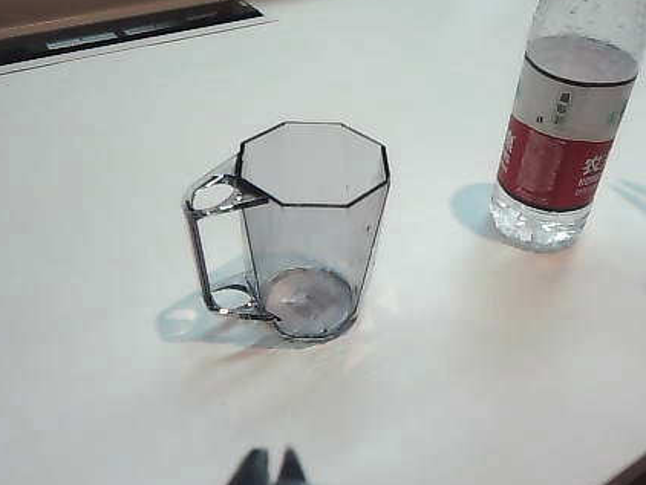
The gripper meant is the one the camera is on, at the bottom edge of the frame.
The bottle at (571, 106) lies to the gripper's right.
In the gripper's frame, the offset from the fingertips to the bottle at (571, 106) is 5.5 in right, 2.7 in down and 12.3 in forward.
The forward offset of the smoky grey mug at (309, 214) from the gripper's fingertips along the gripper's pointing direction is 8.7 in.
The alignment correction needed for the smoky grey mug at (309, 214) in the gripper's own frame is 0.3 in left and 3.5 in down.
